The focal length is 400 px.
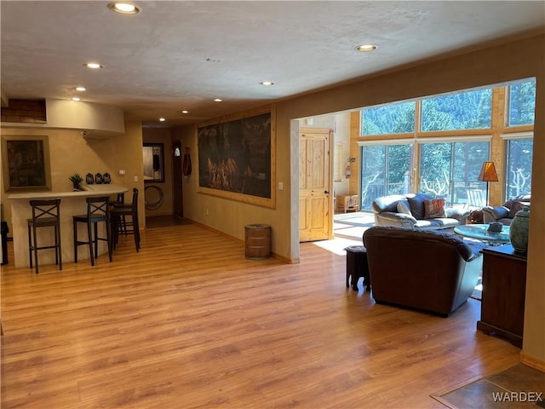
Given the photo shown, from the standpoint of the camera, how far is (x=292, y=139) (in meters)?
6.01

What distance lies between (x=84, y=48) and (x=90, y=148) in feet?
16.9

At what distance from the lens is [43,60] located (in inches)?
143

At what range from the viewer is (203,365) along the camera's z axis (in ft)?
10.0

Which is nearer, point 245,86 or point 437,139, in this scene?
point 245,86

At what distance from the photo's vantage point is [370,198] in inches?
503

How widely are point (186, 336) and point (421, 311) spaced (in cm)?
232

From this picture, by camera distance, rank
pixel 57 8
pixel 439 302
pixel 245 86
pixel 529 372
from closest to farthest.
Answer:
1. pixel 57 8
2. pixel 529 372
3. pixel 439 302
4. pixel 245 86

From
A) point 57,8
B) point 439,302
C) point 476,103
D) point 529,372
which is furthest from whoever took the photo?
point 476,103

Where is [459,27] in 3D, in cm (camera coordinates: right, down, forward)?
(127, -120, 274)

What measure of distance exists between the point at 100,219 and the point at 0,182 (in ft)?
9.13

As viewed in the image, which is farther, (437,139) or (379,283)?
(437,139)

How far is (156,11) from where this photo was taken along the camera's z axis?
2461mm

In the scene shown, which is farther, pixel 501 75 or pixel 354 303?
pixel 354 303

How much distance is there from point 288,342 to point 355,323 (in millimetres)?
769

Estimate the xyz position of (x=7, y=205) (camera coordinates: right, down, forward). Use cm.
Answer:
(-491, 2, 745)

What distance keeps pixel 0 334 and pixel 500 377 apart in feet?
13.4

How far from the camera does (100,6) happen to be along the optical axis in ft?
7.78

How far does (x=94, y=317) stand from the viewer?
13.1ft

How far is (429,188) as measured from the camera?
11078 mm

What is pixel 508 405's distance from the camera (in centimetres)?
254

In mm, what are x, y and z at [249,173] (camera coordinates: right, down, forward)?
(-423, -561, 7258)

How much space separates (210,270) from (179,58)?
3113 millimetres
